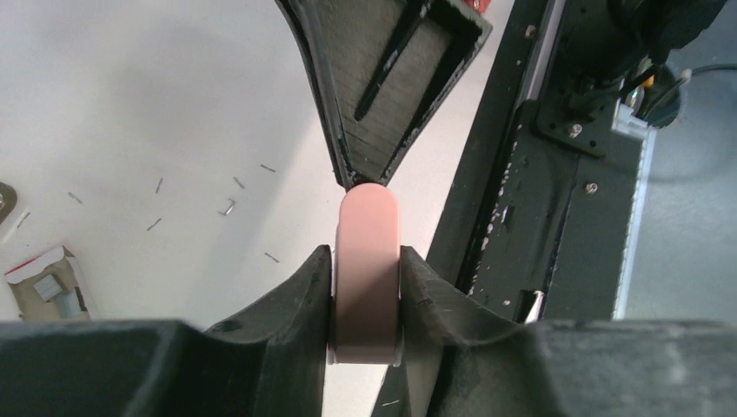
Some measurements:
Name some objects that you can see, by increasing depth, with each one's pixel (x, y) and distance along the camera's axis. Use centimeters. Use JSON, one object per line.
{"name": "dark gray object", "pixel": [341, 43], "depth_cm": 13.2}
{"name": "small open cardboard box", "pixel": [50, 286], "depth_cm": 25.0}

